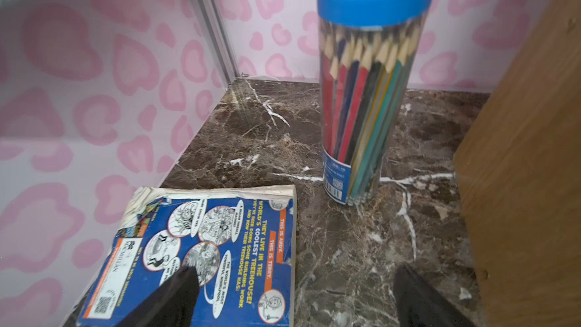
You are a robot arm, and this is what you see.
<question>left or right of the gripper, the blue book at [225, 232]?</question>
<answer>Confirmed: left.</answer>
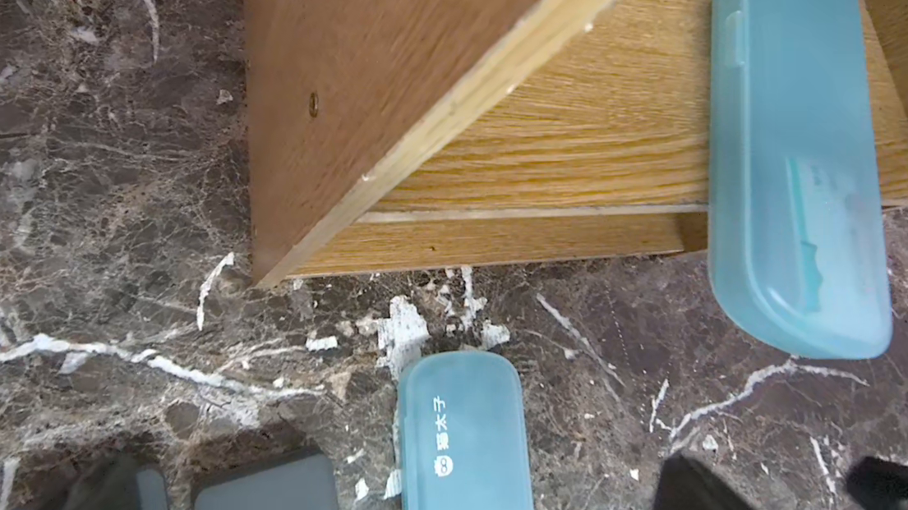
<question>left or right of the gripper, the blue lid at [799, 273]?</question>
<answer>Confirmed: right.</answer>
